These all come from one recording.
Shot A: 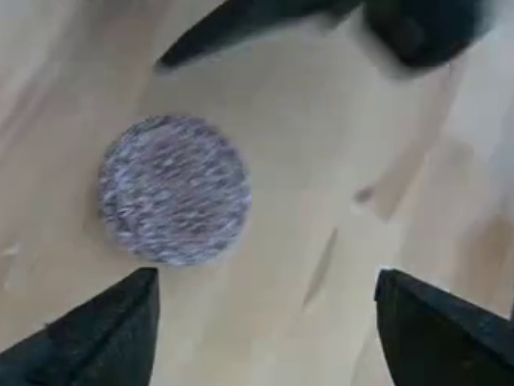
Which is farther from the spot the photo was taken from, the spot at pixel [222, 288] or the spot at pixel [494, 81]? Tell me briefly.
The spot at pixel [494, 81] is farther.
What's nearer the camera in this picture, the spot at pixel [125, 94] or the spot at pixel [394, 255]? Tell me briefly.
The spot at pixel [125, 94] is nearer the lens.
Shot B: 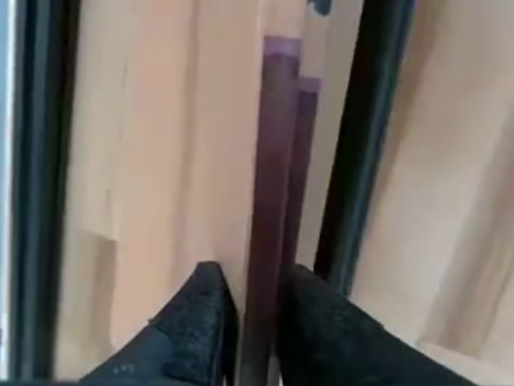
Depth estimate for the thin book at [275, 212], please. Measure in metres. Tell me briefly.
Approximately 0.08 meters.
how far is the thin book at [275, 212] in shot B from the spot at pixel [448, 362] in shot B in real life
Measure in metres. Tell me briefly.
About 0.17 meters apart.
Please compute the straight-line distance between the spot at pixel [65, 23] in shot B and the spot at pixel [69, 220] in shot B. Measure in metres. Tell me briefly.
My estimate is 0.10 meters.
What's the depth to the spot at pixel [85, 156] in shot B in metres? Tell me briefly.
Maybe 0.25 meters.
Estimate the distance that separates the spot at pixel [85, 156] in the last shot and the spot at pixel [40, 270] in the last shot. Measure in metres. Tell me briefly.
Straight line: 0.07 meters.
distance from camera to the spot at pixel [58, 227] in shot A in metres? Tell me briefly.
It's about 0.23 meters away.
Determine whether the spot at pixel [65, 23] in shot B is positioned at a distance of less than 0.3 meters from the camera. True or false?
true
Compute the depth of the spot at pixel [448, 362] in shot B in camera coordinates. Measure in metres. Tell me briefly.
0.22 meters, roughly.
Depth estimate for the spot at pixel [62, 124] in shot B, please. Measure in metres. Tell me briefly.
The depth is 0.25 meters.
